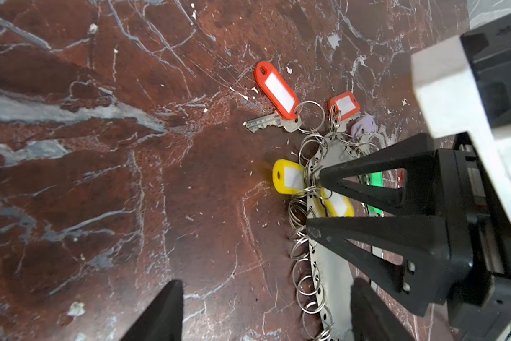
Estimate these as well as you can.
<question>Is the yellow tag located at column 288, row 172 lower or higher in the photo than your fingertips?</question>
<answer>higher</answer>
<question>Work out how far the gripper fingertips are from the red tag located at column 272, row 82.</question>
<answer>about 14.4 cm</answer>
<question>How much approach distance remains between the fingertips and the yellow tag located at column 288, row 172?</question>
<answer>about 10.9 cm</answer>
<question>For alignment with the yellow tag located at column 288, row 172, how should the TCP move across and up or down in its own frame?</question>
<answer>1.8 cm to the right and 2.6 cm down</answer>
